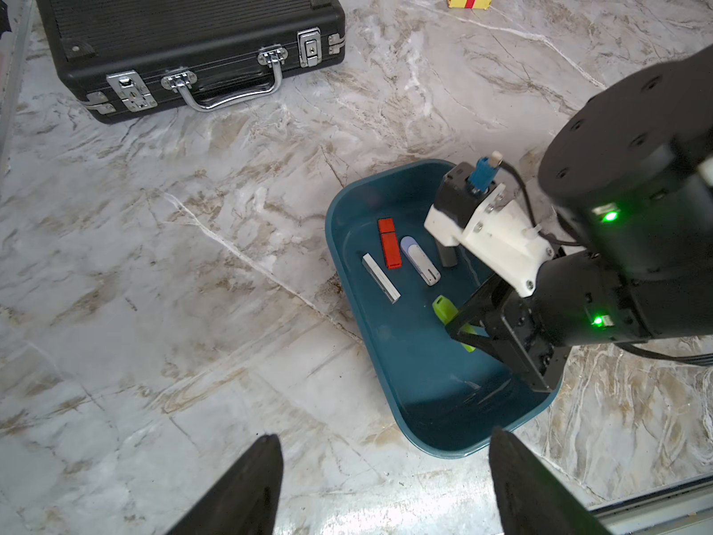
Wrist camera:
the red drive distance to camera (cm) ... 33.1
